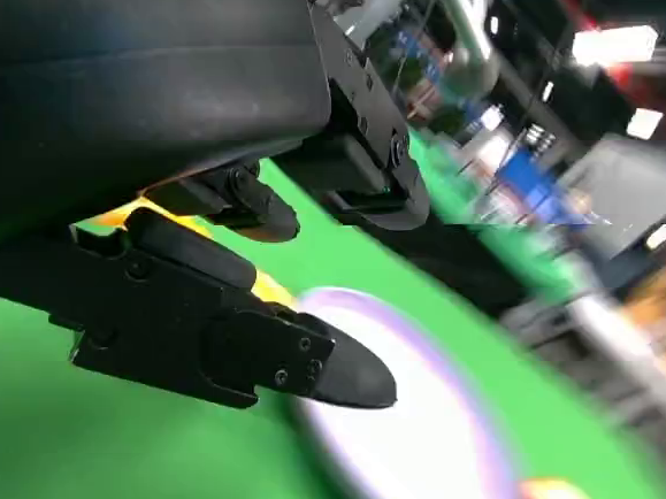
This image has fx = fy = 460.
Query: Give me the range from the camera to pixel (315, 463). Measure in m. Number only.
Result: 0.244
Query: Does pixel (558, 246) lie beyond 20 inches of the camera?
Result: Yes.
